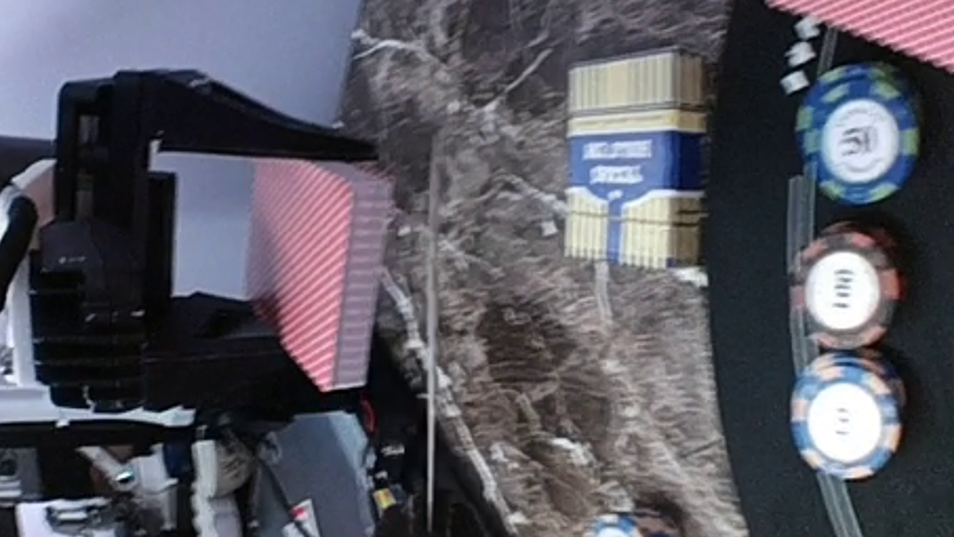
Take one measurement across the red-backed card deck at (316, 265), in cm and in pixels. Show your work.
True span ≈ 6.7 cm
Opposite edges: (307, 374), (325, 162)
Apparent span = √((325 − 307)² + (374 − 162)²) = 213 px
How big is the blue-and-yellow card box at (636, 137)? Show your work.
True span ≈ 8.8 cm
Opposite edges: (634, 264), (638, 55)
Apparent span = √((638 − 634)² + (264 − 55)²) = 209 px
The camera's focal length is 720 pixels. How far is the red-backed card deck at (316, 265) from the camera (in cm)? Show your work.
Depth = focal length × true span / apparent span = 720 × 6.7 / 213 = 22.6 cm
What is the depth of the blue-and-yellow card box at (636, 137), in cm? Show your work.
Depth = focal length × true span / apparent span = 720 × 8.8 / 209 = 30.3 cm
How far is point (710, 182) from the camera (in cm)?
28.0
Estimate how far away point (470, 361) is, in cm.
43.6
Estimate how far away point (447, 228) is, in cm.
46.8
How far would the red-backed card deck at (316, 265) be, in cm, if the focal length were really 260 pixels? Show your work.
Depth = focal length × true span / apparent span = 260 × 6.7 / 213 = 8.2 cm
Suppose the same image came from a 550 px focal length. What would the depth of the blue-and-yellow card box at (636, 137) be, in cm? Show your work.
Depth = focal length × true span / apparent span = 550 × 8.8 / 209 = 23.2 cm
